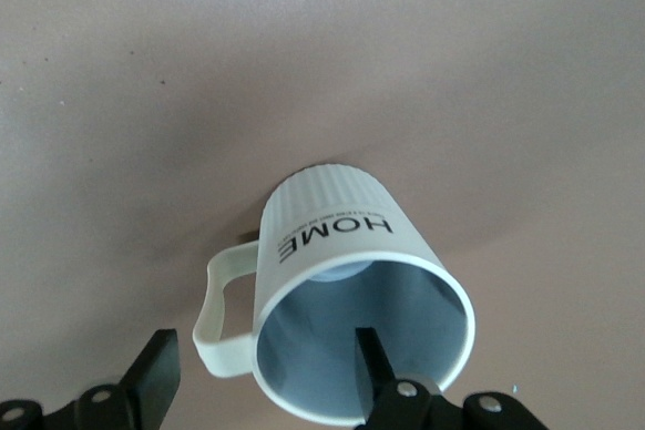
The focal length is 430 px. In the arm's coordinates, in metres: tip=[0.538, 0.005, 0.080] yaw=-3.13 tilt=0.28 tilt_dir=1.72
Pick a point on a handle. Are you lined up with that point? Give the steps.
Handle: at (221, 308)
Where the gripper would land: (267, 344)
Gap right in the picture ≈ -0.024 m
Gap up in the picture ≈ -0.017 m (measured parallel to the ground, though from here the point appears above the landing spot)
Picture right, in the arm's axes = (cos(yaw), sin(yaw)) = (cos(-3.13), sin(-3.13)) = (-1.000, -0.012)
Picture up, in the arm's axes = (-sin(yaw), cos(yaw)) = (0.012, -1.000)
Move = gap right × picture right + gap up × picture up = -0.024 × (-1.000, -0.012) + (-0.017) × (0.012, -1.000) = (0.024, 0.017) m
New position = tip + move = (0.538, 0.005) + (0.024, 0.017) = (0.562, 0.022) m
Distance to move = √(0.024² + 0.017²) = 0.029 m
Lined up (within 0.02 m)? 0.029 ≥ 0.02, so no
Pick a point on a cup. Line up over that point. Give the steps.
Cup: at (354, 298)
Where the gripper would land: (267, 344)
Gap right in the picture ≈ 0.046 m
Gap up in the picture ≈ -0.026 m (measured parallel to the ground, though from here the point appears above the landing spot)
Picture right, in the arm's axes = (cos(yaw), sin(yaw)) = (cos(-3.13), sin(-3.13)) = (-1.000, -0.012)
Picture up, in the arm's axes = (-sin(yaw), cos(yaw)) = (0.012, -1.000)
Move = gap right × picture right + gap up × picture up = 0.046 × (-1.000, -0.012) + (-0.026) × (0.012, -1.000) = (-0.046, 0.025) m
New position = tip + move = (0.538, 0.005) + (-0.046, 0.025) = (0.492, 0.030) m
Distance to move = √((-0.046)² + 0.025²) = 0.052 m
Lined up before moving (within 0.02 m)? 0.052 ≥ 0.02, so no
